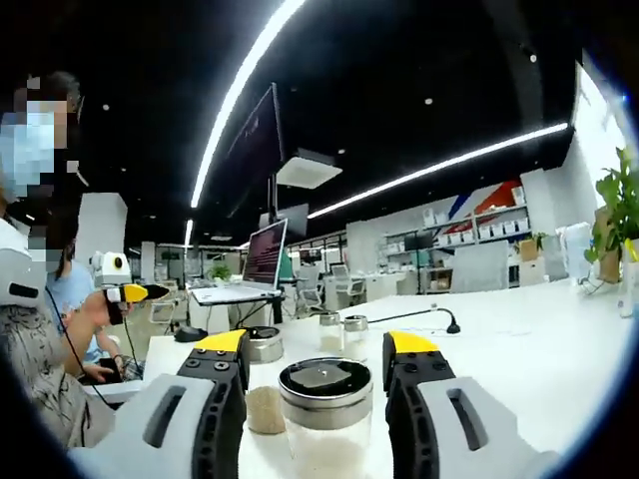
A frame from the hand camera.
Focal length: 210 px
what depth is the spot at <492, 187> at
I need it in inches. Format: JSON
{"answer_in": 141.2}
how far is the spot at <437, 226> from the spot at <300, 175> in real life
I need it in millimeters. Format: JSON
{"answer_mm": 3547}
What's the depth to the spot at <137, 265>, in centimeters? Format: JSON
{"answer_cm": 391.3}
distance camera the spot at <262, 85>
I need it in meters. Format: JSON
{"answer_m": 1.861}
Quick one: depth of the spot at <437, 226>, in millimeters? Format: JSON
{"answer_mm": 4604}
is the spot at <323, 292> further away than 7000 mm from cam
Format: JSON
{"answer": false}
